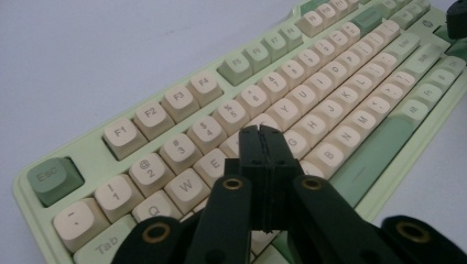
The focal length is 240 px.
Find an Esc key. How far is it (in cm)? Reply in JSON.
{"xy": [53, 179], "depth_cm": 11.3}
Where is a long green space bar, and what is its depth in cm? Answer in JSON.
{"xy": [376, 150], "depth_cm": 14.0}
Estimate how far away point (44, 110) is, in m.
0.18
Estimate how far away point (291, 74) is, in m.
0.16
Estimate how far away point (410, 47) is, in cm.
19.3
